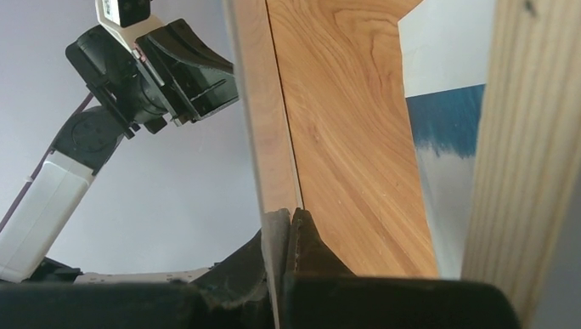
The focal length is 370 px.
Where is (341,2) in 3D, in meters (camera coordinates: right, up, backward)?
(0.024, 0.075, -0.171)

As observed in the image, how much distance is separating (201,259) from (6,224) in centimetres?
51.3

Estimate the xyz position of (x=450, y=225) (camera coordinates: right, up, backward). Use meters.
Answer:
(0.055, -0.021, -0.122)

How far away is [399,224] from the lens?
0.180 meters

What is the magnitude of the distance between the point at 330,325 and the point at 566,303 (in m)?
0.040

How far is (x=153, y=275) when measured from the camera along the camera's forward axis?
0.874 meters

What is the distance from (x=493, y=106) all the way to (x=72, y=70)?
2.365 ft

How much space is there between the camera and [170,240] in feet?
2.834

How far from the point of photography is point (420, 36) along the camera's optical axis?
0.372ft

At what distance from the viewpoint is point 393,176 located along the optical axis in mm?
172

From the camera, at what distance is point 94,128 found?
0.436m

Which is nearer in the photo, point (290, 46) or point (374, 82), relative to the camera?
point (374, 82)

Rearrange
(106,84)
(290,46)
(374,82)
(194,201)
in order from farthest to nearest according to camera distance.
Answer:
1. (194,201)
2. (106,84)
3. (290,46)
4. (374,82)

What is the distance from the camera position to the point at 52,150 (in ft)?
1.427

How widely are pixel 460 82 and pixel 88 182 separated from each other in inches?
18.55

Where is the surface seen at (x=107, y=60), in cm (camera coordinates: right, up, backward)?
(-20.8, 11.8, -42.2)

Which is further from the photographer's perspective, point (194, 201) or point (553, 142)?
point (194, 201)

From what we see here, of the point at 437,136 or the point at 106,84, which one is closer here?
the point at 437,136

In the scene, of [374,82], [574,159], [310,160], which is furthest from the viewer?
[310,160]

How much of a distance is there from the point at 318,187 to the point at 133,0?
26.7 cm

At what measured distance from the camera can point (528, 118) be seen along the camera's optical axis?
4.1cm

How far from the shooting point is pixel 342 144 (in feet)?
0.751
